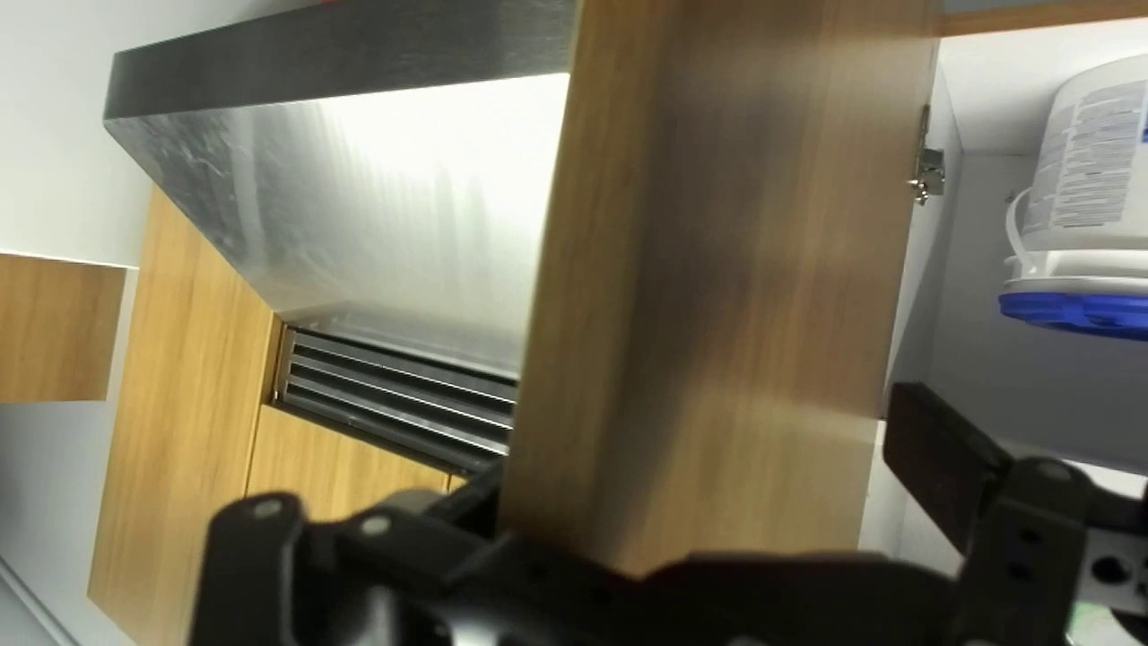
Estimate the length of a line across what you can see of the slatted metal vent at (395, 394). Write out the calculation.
Actual size ≈ 12.3 cm
Opposite edges: (383, 444), (406, 354)
Size in pixels = √((406 - 383)² + (444 - 354)²) = 93 px
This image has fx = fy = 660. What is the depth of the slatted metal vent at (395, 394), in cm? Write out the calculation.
Depth = focal length × actual size / size in pixels = 660 × 12.3 / 93 = 87.3 cm
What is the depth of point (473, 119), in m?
0.440
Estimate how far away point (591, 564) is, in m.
0.087
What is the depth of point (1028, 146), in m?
0.678
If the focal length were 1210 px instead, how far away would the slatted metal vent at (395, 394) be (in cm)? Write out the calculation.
Depth = focal length × actual size / size in pixels = 1210 × 12.3 / 93 = 160.0 cm
